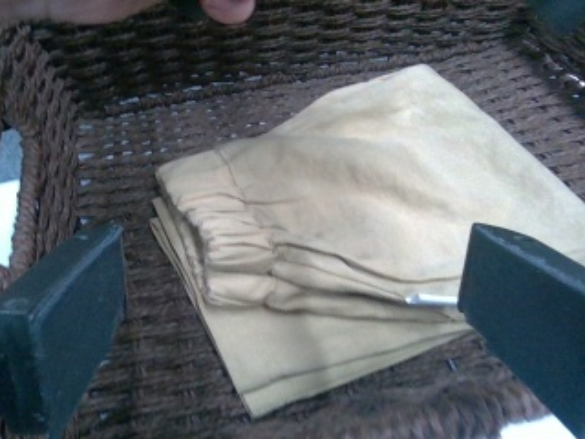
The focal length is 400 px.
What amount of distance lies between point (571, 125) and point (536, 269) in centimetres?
27.4

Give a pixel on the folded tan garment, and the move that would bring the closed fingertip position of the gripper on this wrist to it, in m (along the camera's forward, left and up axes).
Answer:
(381, 238), offset (0.107, -0.049, -0.004)

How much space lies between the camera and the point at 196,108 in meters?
0.303

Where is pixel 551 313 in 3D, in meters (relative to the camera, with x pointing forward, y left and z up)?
(0.074, -0.045, -0.017)

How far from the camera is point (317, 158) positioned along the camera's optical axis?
237 millimetres

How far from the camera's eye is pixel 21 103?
0.190m

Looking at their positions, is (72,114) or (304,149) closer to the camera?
(304,149)

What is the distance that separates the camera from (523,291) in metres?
0.079

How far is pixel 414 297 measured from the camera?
193 millimetres

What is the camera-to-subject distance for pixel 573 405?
70 millimetres

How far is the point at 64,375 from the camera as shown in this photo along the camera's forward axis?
64 mm

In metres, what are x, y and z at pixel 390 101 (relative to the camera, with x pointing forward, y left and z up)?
(0.278, -0.066, 0.080)

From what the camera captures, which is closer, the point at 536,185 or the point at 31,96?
the point at 31,96

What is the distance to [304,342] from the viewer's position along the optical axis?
0.198m

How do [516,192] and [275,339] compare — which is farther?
[516,192]

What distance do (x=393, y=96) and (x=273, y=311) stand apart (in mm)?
171

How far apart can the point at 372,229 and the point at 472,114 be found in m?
0.117

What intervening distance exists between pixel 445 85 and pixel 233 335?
0.223 m
